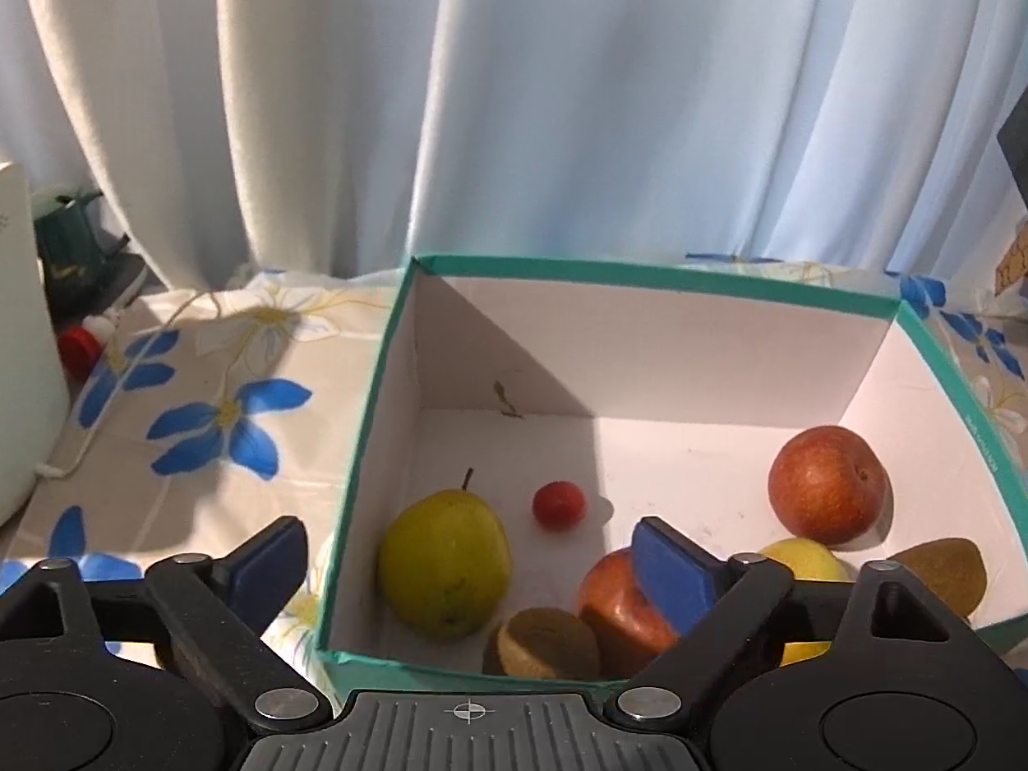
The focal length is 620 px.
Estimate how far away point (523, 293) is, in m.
0.31
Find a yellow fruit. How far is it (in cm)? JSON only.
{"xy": [444, 555], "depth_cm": 23.6}
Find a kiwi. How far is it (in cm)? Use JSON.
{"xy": [951, 566], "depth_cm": 19.7}
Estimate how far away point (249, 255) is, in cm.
46.8
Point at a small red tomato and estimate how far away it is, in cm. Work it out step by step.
Location: (558, 503)
Edges: (532, 506), (586, 506)
Size in the image = 586 - 532 = 54 px
Actual size: about 2.7 cm
Distance from the camera = focal length * actual size / size in the image = 620 * 2.7 / 54 = 31.0 cm
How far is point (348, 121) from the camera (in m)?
0.42
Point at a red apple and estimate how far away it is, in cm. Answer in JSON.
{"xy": [827, 485], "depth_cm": 26.6}
